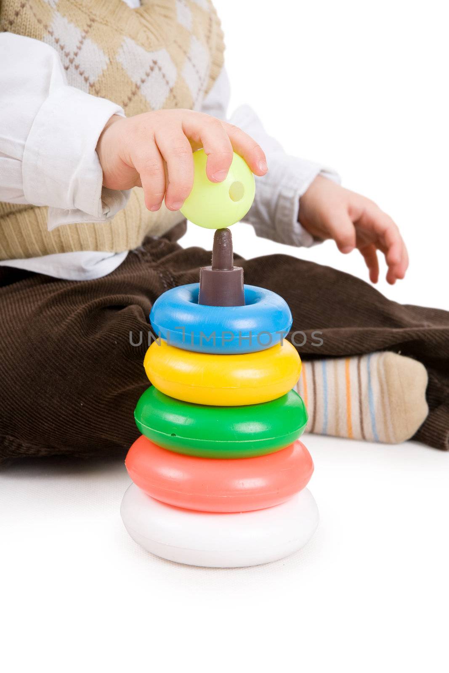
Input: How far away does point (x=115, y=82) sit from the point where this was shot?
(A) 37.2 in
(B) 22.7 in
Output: A
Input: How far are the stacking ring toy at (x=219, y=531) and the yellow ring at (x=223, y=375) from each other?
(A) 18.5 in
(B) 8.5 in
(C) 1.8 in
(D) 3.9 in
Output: D
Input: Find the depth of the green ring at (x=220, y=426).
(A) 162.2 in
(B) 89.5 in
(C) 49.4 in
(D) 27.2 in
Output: D
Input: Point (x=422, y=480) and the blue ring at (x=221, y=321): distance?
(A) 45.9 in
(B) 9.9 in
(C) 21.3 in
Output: B
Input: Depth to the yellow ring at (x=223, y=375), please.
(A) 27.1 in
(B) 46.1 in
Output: A
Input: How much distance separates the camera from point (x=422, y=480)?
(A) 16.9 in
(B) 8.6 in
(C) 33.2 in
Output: C
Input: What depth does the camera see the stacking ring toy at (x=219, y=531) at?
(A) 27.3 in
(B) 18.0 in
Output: A
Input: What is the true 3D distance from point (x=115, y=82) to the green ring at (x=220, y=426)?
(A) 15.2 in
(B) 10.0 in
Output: A
